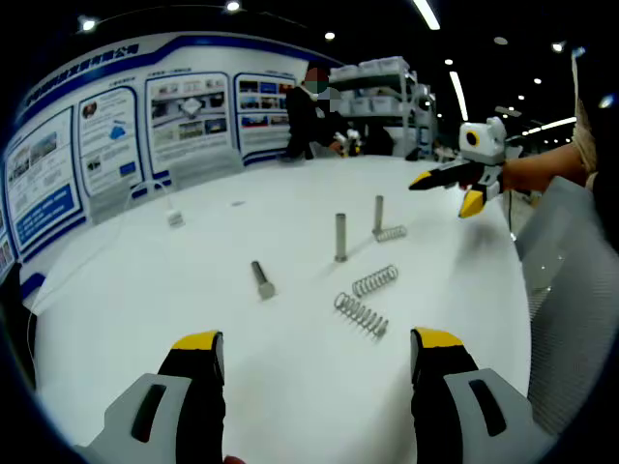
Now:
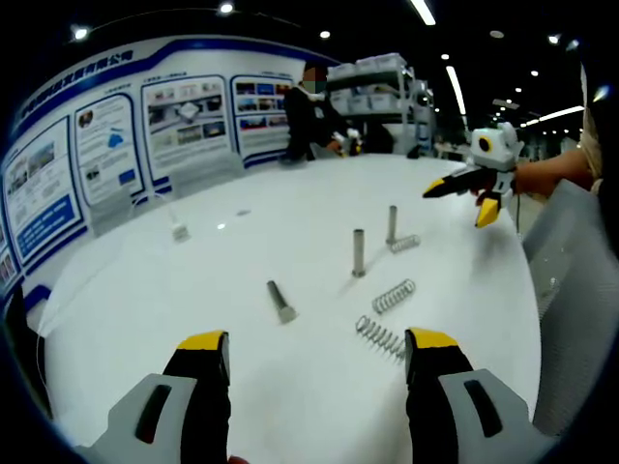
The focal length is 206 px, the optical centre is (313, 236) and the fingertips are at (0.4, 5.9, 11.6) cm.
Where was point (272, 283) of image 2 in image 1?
[256, 263]
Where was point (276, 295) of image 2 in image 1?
[258, 273]
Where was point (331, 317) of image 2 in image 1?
[310, 296]
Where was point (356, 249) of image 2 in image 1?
[338, 234]
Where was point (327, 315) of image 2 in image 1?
[307, 294]
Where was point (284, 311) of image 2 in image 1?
[264, 287]
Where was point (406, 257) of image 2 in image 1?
[392, 246]
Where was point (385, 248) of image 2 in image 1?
[371, 238]
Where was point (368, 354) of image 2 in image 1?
[346, 331]
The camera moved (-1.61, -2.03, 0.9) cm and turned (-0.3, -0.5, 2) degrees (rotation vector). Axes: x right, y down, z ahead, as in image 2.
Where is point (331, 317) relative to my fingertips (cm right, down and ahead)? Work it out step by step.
Same point in image 1: (310, 296)
Lens distortion: too large to triangulate
Estimated depth ≈ 18.7 cm
Right of the camera ≈ 1.7 cm
Down from the camera ≈ 7.8 cm
From the fingertips = (right, down, depth) - fingertips = (1.7, 7.8, 18.7) - (0.4, 5.9, 11.6) = (1.3, 1.9, 7.1) cm
Between the fingers? no
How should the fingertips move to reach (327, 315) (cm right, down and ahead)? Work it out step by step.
Same point in image 1: (307, 294)
Lens distortion: too large to triangulate
Estimated depth ≈ 19.0 cm
Right of the camera ≈ 1.4 cm
Down from the camera ≈ 7.7 cm
From the fingertips = (right, down, depth) - fingertips = (1.4, 7.7, 19.0) - (0.4, 5.9, 11.6) = (1.0, 1.8, 7.4) cm
Between the fingers? no
